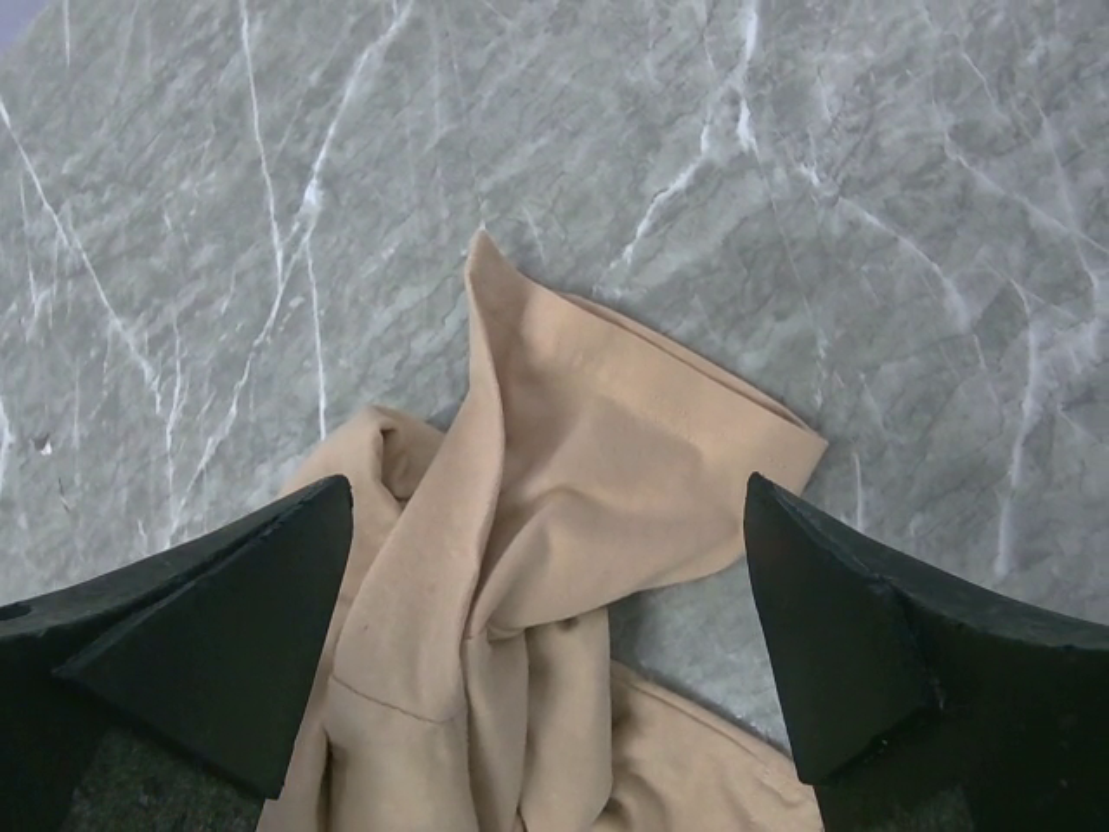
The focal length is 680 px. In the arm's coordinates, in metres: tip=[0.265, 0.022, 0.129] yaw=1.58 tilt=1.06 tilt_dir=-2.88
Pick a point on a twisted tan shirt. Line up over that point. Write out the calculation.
Twisted tan shirt: at (572, 451)
Where the gripper would land: (679, 499)
Gap right in the picture: about -0.034 m
Gap up in the picture: about 0.017 m
Picture right, in the arm's axes = (cos(yaw), sin(yaw)) = (cos(1.58), sin(1.58)) = (-0.009, 1.000)
Picture up, in the arm's axes = (-sin(yaw), cos(yaw)) = (-1.000, -0.009)
Move = gap right * picture right + gap up * picture up = -0.034 * (-0.009, 1.000) + 0.017 * (-1.000, -0.009) = (-0.017, -0.034) m
Goal = tip + move = (0.265, 0.022) + (-0.017, -0.034) = (0.248, -0.012) m
Distance to move = sqrt((-0.017)^2 + (-0.034)^2) = 0.038 m
Lined up before moving (within 0.02 m)? 0.038 >= 0.02, so no
